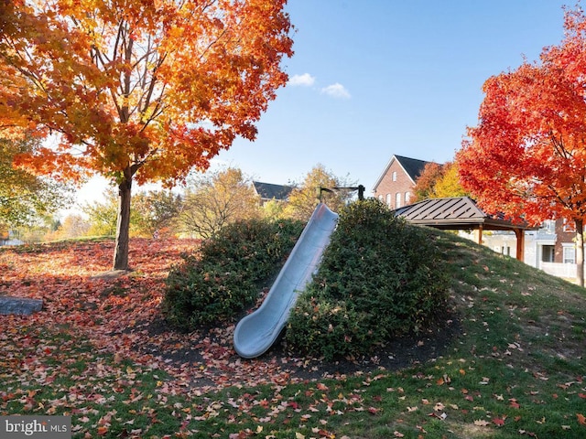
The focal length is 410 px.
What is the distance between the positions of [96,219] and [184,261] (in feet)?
76.3

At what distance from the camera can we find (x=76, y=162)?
1017 centimetres

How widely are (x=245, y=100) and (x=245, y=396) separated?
23.7 ft

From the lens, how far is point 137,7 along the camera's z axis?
8383mm

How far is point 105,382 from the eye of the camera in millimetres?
5227

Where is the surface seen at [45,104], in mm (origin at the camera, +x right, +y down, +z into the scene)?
(-4078, -1892, 6824)

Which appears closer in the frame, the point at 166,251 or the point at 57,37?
the point at 57,37

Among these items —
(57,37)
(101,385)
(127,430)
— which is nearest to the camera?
(127,430)

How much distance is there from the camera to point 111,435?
3.88 m

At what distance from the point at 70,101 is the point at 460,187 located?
86.6ft

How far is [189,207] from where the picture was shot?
22.1 meters

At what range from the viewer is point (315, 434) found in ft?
12.9

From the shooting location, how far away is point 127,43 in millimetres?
10172

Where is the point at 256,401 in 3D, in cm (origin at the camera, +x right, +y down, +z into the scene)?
(-41, 208, 475)

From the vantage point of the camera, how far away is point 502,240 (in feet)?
99.7

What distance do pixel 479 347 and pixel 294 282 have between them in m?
3.40

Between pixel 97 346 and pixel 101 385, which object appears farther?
pixel 97 346

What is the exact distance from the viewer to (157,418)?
4.23 meters

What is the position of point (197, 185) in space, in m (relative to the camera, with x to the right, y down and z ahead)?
(-5.22, -1.87, 22.59)

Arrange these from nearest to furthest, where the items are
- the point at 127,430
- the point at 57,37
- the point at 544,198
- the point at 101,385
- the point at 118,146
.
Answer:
the point at 127,430 < the point at 101,385 < the point at 57,37 < the point at 118,146 < the point at 544,198

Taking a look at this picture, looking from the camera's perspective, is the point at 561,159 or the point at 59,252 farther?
the point at 59,252

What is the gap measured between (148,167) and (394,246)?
5951 mm

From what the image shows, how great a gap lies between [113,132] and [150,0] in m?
2.75
